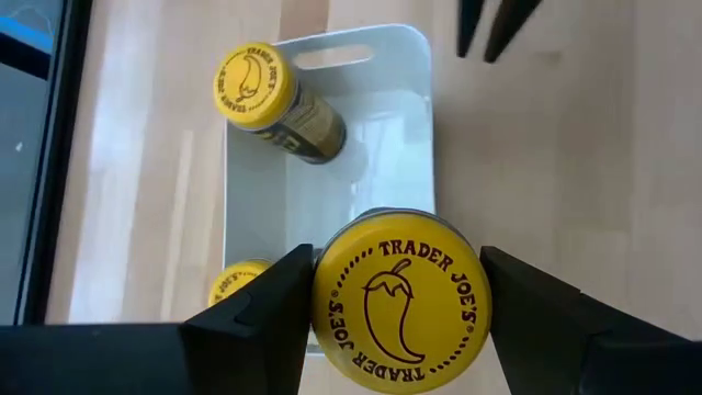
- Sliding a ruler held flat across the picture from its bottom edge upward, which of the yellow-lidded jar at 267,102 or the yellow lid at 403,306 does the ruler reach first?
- the yellow lid
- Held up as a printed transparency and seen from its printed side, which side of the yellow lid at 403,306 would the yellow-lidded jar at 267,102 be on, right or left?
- left
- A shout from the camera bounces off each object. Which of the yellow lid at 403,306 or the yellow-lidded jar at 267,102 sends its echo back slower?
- the yellow-lidded jar
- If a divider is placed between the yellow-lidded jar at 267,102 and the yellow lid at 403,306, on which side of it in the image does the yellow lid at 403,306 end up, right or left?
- right
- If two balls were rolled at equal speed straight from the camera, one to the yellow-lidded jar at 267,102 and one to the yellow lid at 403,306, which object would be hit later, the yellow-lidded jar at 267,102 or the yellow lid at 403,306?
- the yellow-lidded jar
